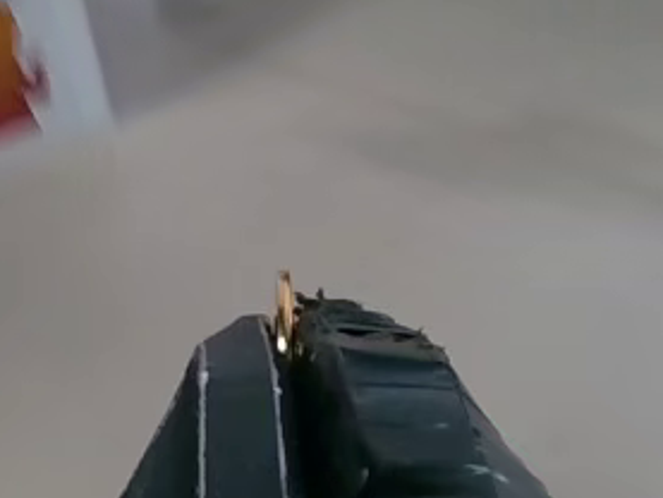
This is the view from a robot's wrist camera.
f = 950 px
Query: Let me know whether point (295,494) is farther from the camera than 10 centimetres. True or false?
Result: False
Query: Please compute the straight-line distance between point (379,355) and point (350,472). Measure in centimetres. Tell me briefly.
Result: Estimated: 1.3 centimetres.
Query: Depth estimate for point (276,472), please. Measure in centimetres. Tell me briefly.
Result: Maybe 6.8 centimetres.
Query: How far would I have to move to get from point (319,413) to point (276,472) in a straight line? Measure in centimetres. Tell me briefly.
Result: Straight line: 0.9 centimetres.
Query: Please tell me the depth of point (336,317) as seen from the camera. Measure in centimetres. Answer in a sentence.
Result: I'd say 8.6 centimetres.
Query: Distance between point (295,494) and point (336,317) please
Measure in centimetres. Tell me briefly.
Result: Looks like 2.2 centimetres.
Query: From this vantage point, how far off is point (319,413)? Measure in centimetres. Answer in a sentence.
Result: I'd say 7.6 centimetres.
